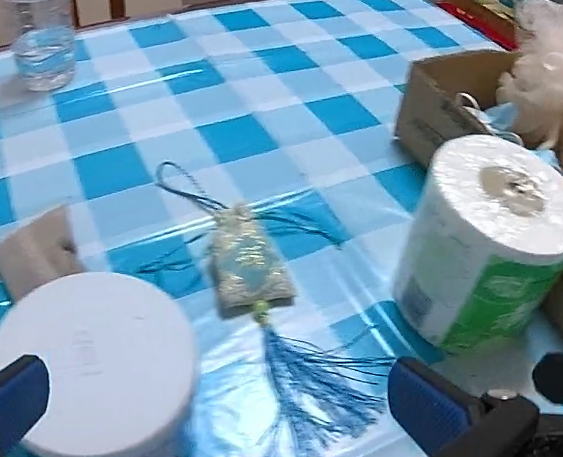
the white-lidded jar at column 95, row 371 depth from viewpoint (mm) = 216
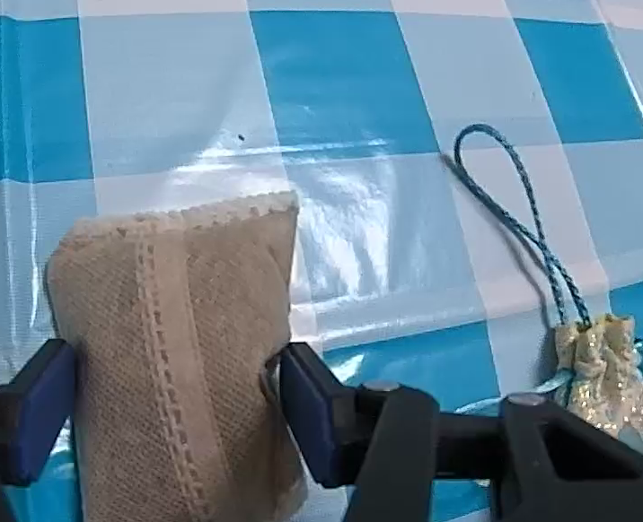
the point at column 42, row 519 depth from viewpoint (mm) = 135
